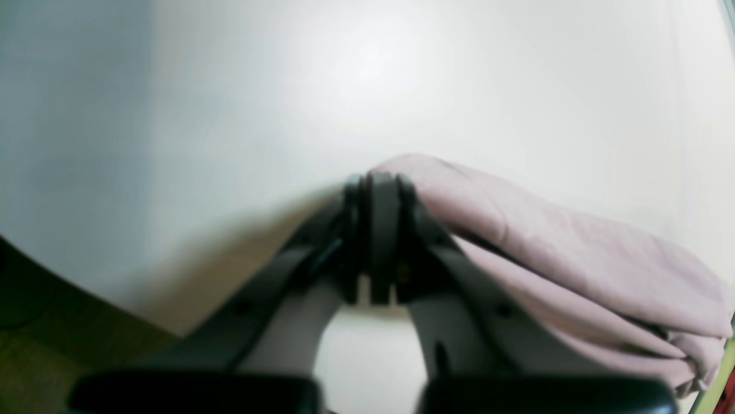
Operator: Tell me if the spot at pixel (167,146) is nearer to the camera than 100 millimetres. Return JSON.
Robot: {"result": false}
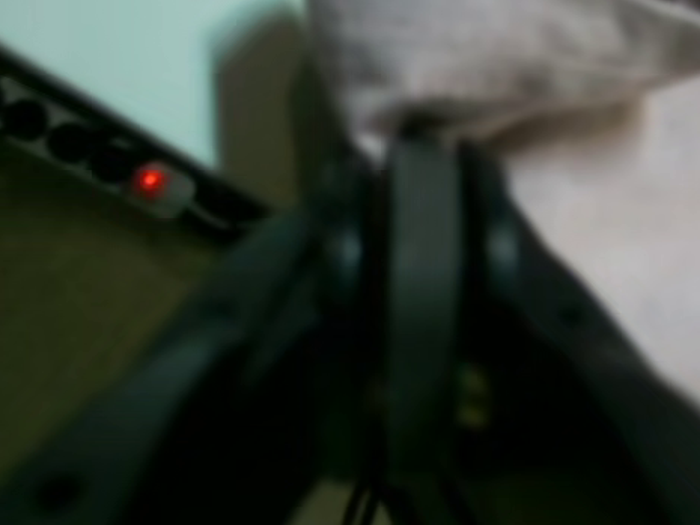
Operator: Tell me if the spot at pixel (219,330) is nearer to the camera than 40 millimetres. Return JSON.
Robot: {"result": false}
